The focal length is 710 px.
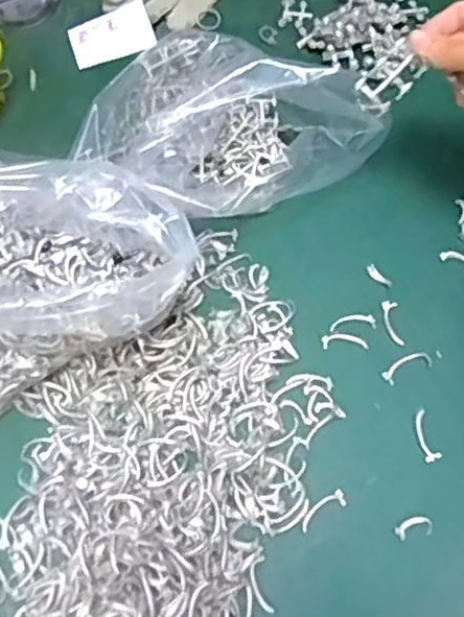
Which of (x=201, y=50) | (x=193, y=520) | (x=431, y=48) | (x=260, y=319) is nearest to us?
(x=431, y=48)

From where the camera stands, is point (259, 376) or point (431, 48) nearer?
point (431, 48)

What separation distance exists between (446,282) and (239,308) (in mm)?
143

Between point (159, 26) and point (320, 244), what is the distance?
283 mm

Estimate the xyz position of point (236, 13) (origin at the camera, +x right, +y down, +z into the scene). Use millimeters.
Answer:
(4, -275, 635)

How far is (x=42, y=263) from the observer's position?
17.41 inches

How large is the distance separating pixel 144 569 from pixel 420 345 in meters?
0.211

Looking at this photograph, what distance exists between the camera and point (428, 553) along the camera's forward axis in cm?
41.5

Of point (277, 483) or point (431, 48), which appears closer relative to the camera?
point (431, 48)

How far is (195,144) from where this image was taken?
537 mm

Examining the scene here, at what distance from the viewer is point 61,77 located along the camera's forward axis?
635 millimetres

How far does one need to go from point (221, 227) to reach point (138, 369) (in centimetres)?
12.2

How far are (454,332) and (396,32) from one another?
27.5 centimetres

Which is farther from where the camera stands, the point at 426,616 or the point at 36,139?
the point at 36,139

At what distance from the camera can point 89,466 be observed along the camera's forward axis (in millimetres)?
464

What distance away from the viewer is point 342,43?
1.905 ft

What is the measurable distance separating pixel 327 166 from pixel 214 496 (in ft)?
0.771

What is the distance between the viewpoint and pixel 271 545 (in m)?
0.431

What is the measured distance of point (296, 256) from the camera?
1.660 ft

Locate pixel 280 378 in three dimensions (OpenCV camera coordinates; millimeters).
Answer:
(32, 44, 470)

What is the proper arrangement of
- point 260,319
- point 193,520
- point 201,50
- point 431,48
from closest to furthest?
point 431,48
point 193,520
point 260,319
point 201,50

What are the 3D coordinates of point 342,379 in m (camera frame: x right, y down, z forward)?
(0.071, 0.044, 0.464)

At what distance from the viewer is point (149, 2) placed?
0.643 metres
